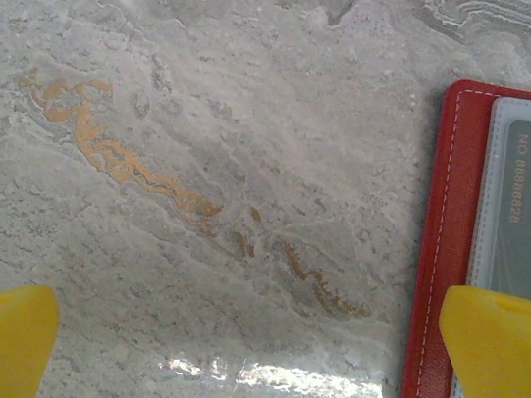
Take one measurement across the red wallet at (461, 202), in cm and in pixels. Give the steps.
Real span ≈ 8.7 cm
Opposite edges: (404, 365), (502, 87)
Apparent span = √((502 - 404)² + (365 - 87)²) = 295 px
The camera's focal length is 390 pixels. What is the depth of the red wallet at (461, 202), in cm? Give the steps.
Distance from the camera = focal length × real span / apparent span = 390 × 8.7 / 295 = 11.5 cm
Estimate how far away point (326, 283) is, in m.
0.116
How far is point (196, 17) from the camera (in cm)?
11.6
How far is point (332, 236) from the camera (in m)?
0.116
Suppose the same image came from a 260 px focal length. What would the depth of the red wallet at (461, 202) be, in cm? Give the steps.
Distance from the camera = focal length × real span / apparent span = 260 × 8.7 / 295 = 7.7 cm
